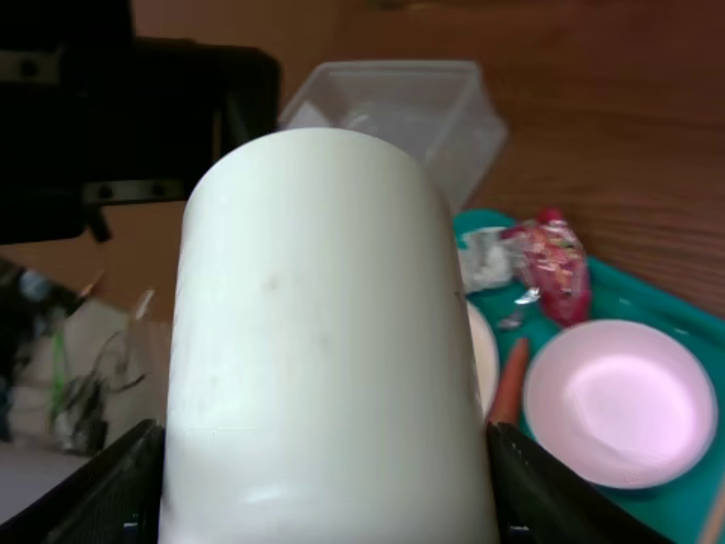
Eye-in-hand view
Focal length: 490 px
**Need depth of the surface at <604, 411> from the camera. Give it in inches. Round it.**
about 16 in

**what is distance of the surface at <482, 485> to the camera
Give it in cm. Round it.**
about 9 cm

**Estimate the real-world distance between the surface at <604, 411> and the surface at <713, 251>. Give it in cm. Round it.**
about 16 cm

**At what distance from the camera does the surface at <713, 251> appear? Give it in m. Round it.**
about 0.42 m

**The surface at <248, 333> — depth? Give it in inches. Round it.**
about 3 in

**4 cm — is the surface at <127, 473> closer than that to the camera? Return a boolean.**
false

